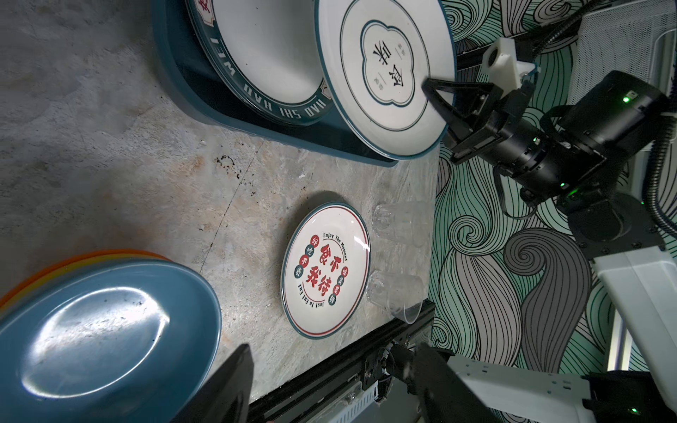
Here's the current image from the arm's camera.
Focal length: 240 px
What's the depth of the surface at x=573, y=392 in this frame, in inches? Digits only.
12.7
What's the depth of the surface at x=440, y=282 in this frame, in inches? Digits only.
31.0
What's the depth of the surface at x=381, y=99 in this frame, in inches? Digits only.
9.9
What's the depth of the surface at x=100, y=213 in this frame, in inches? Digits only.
7.6
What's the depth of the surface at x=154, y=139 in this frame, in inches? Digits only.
8.5
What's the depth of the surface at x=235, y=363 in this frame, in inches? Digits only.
3.1
